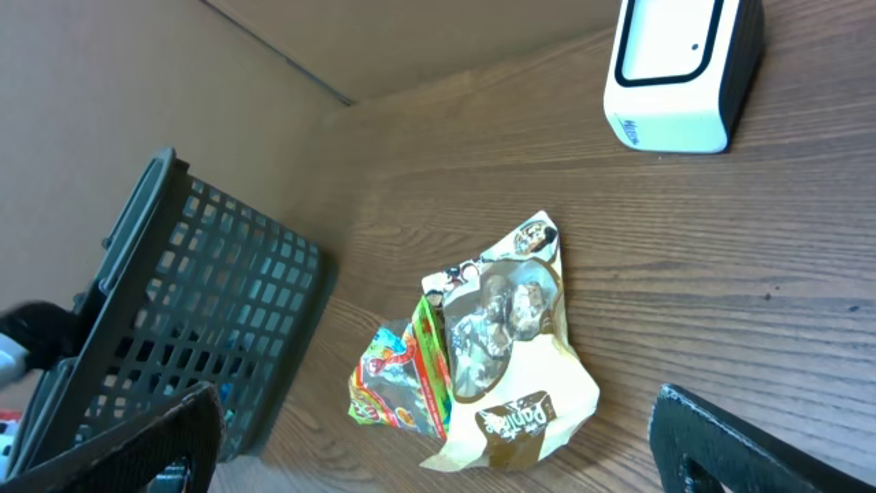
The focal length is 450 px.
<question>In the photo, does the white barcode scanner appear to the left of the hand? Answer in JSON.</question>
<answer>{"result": false}</answer>
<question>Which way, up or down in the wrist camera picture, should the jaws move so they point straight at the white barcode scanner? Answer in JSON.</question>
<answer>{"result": "up"}</answer>
